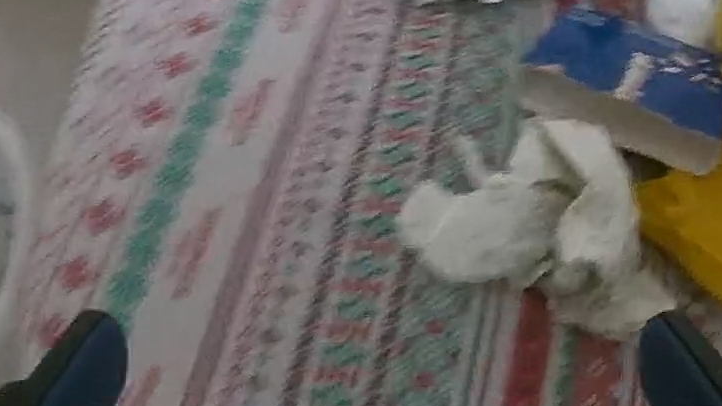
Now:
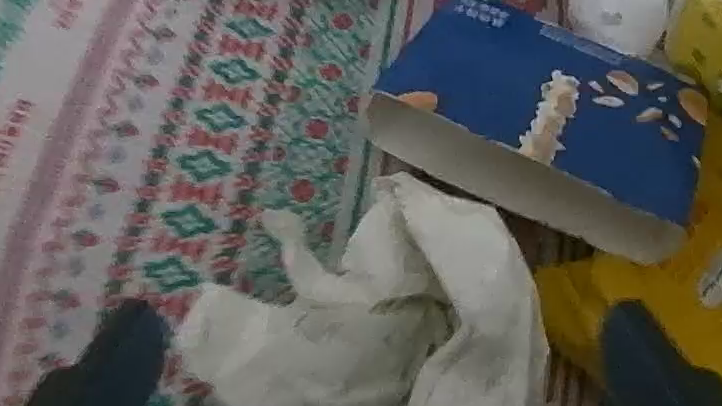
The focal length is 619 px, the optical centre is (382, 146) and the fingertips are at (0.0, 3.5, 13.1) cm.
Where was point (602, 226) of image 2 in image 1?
[670, 148]
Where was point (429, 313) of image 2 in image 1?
[563, 194]
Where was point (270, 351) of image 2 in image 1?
[463, 218]
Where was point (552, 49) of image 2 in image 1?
[635, 39]
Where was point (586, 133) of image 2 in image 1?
[657, 87]
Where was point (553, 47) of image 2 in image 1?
[635, 38]
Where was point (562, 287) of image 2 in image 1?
[647, 194]
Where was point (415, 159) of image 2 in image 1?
[548, 110]
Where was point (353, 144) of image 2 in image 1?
[505, 107]
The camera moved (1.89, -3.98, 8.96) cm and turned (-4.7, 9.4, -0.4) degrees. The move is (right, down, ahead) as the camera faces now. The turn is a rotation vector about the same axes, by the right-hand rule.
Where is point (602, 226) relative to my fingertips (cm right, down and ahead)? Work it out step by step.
Match in image 1: (670, 148)
Lens distortion: large, but it mostly cancels out here
With the camera's turn undone = (670, 148) rotated by (4.7, -9.4, 0.4) degrees = (555, 100)
Shift in y = 100 - 226 = -126 px
Pixels from centre = 100 - 146 = -46 px
Depth = (focal length · move down - pixels from centre · move ahead) / shift = (619 · (-3.98) - (-46) · 8.96) / (-126) = (-2463.62 - (-412.16)) / (-126) = -2051.46 / (-126) = 16.3 cm
Right of the camera ≈ 6.1 cm
Down from the camera ≈ 2.2 cm
From the fingertips = (right, down, depth) - fingertips = (6.1, 2.2, 16.3) - (0.0, 3.5, 13.1) = (6.1, -1.3, 3.2) cm
Between the fingers? no
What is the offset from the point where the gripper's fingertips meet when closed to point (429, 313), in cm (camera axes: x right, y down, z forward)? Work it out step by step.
Match in image 1: (563, 194)
Lens distortion: small
With the camera's turn undone = (563, 194) rotated by (4.7, -9.4, 0.4) degrees = (456, 143)
Shift in y = 143 - 313 = -170 px
Pixels from centre = 143 - 146 = -3 px
Depth = (focal length · move down - pixels from centre · move ahead) / shift = (619 · (-3.98) - (-3) · 8.96) / (-170) = (-2463.62 - (-26.88)) / (-170) = -2436.74 / (-170) = 14.3 cm
Right of the camera = (x - centre x) · depth / focal length = (429 - 382) · 14.3 / 619 = 1.1 cm
Down from the camera = (y - centre y) · depth / focal length = (313 - 146) · 14.3 / 619 = 3.9 cm
From the fingertips = (right, down, depth) - fingertips = (1.1, 3.9, 14.3) - (0.0, 3.5, 13.1) = (1.1, 0.4, 1.2) cm
Between the fingers? maybe
